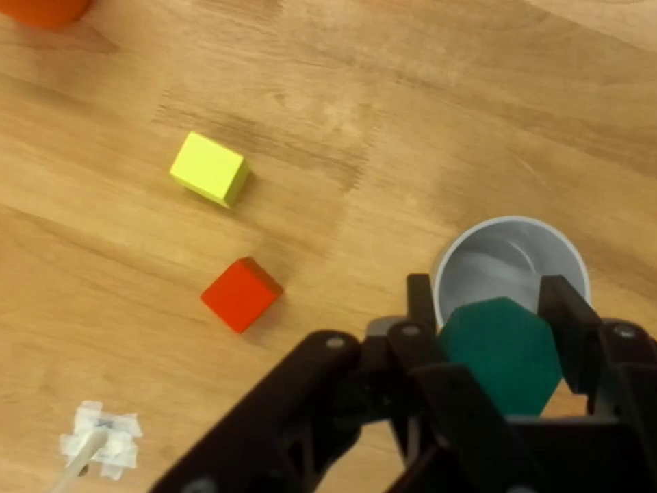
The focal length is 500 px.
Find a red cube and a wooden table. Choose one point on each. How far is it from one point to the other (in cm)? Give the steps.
Red cube: pixel (239, 294), depth ≈ 29.5 cm
Wooden table: pixel (337, 82), depth ≈ 32.1 cm
Gap across the image ≈ 14.4 cm
Depth gap = 32.1 - 29.5 = 2.6 cm
Total distance = sqrt(gap across the image^2 + depth gap^2) = sqrt(14.4^2 + 2.6^2) = 14.6 cm
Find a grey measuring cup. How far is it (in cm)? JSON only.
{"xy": [495, 266], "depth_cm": 32.6}
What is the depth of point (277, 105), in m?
0.32
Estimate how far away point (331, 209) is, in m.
0.33
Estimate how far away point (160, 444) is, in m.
0.33
